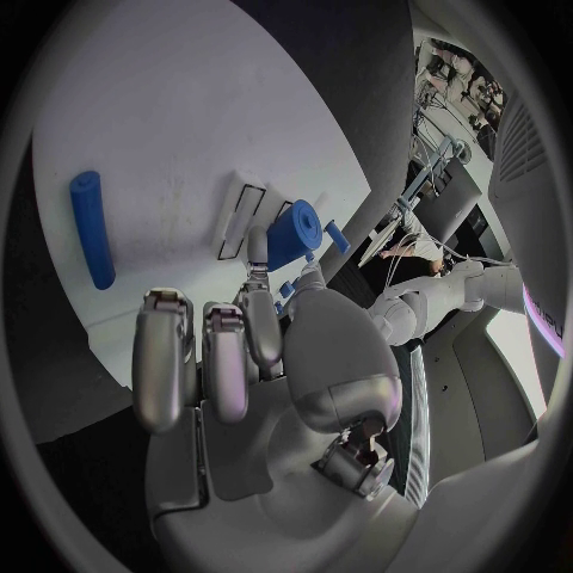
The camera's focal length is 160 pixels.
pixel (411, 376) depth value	82.5 inches
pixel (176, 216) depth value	3.3 inches
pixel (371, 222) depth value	18.9 inches
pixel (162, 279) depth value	4.2 inches
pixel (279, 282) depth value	10.7 inches
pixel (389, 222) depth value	53.9 inches
